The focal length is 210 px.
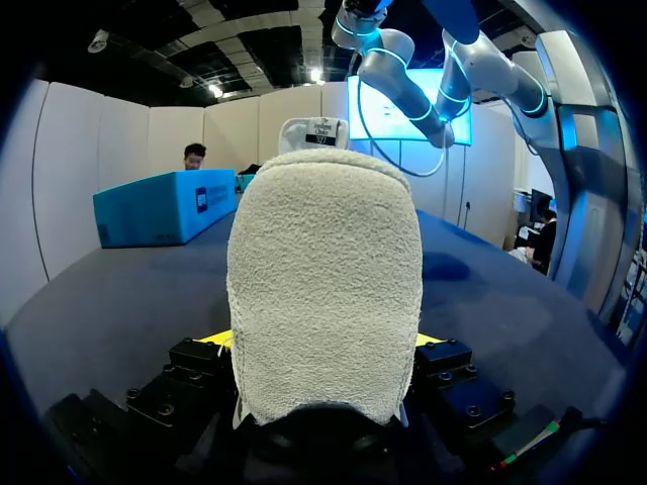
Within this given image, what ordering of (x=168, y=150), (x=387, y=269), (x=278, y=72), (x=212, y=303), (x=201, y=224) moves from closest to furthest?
(x=387, y=269) → (x=212, y=303) → (x=201, y=224) → (x=168, y=150) → (x=278, y=72)

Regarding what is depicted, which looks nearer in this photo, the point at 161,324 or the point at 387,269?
the point at 387,269

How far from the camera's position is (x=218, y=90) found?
12.155 feet

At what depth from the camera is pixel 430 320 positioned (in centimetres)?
16.8

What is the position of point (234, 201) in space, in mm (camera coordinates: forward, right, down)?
(663, -293, -154)

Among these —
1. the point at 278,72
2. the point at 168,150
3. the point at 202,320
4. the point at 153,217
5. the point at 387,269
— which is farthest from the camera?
the point at 278,72

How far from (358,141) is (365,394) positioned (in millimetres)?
2103

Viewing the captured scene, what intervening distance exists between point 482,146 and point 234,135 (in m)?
2.975

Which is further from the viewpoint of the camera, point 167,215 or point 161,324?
point 167,215

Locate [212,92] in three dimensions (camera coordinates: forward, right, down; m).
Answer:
(3.685, -2.653, -3.788)

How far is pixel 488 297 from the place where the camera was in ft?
0.622

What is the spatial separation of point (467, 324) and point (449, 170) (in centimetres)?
239.4

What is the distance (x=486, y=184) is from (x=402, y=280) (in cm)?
277.6

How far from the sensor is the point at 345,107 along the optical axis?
1847 millimetres

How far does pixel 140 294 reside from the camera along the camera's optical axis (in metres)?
0.185

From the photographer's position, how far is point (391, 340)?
0.171 ft

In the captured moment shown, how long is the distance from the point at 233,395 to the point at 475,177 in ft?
8.941

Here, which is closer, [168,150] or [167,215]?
[167,215]

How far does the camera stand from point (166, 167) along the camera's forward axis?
6.062ft

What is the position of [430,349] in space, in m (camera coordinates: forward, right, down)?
(0.071, 0.043, 0.041)

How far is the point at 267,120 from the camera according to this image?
206.7cm

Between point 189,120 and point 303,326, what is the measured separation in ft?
9.719

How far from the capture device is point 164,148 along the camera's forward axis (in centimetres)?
175.4
